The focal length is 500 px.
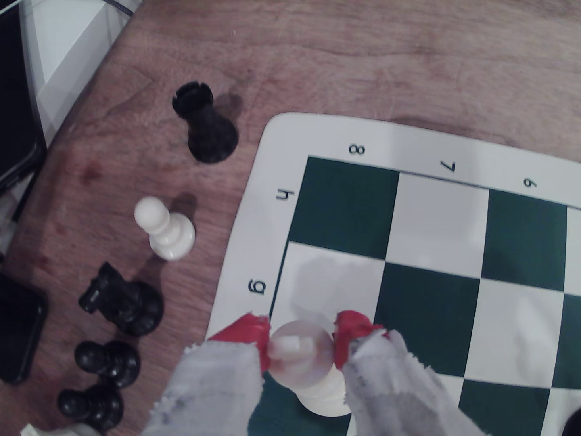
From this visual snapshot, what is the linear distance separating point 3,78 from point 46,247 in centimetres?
12.6

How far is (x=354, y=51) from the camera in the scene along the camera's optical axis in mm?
214

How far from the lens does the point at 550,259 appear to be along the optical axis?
0.167 meters

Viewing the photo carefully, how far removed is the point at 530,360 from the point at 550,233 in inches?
2.01

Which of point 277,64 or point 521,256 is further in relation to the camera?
point 277,64

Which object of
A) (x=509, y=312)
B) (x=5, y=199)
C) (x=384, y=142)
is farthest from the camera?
(x=5, y=199)

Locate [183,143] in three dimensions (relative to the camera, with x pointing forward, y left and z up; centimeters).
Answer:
(20.8, 4.6, 3.2)

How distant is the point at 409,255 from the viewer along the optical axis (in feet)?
0.578

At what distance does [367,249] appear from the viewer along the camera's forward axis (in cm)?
17.9

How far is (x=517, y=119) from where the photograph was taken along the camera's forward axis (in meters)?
0.191

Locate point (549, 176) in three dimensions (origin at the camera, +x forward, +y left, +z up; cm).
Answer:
(17.9, -10.7, 1.8)

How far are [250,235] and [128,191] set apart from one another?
6.0cm

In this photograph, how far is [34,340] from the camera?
0.180 meters

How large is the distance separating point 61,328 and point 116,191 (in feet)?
0.213

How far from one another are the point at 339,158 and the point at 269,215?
0.035 m

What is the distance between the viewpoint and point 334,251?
0.593 feet

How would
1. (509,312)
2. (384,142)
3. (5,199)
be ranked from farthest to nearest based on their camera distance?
(5,199) → (384,142) → (509,312)

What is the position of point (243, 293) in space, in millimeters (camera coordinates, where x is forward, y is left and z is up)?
(179, 17, -27)

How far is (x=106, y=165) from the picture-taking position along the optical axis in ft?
0.691

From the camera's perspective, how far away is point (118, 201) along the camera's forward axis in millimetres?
203

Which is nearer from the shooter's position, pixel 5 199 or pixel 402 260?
pixel 402 260

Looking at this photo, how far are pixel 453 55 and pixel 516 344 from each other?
0.131 meters

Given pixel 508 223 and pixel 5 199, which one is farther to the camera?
pixel 5 199
